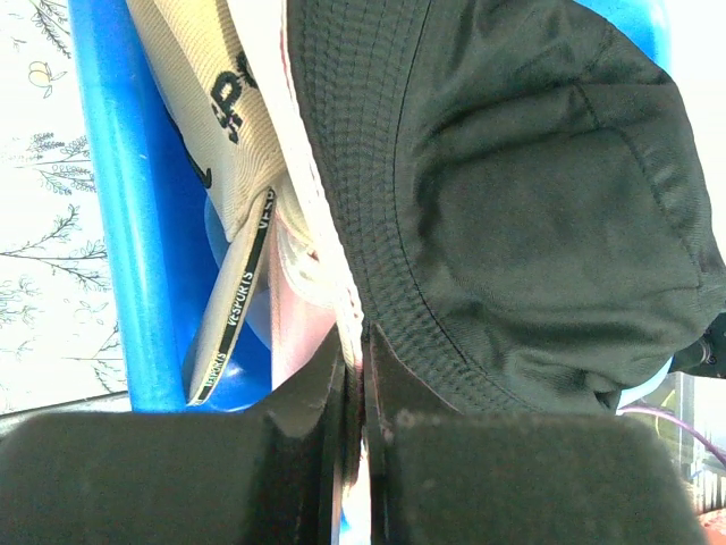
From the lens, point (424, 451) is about 33mm away.
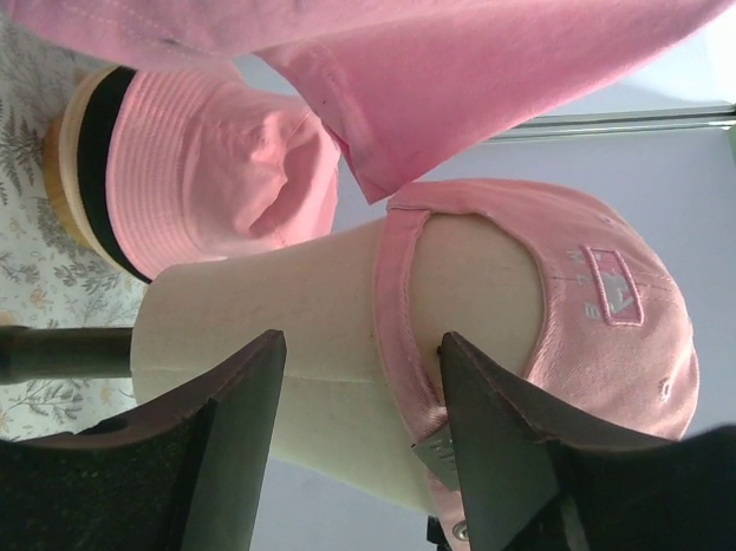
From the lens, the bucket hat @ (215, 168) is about 404mm away.
